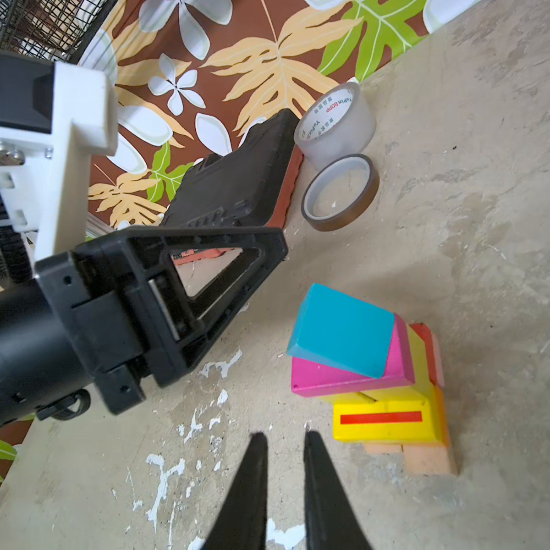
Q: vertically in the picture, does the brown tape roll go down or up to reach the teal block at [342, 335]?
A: down
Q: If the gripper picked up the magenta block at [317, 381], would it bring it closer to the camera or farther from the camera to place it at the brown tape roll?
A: farther
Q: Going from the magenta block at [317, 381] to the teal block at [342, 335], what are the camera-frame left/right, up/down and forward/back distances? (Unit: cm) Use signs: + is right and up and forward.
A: 0.9, 2.5, -1.7
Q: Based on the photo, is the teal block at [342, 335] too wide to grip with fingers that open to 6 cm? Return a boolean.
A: False
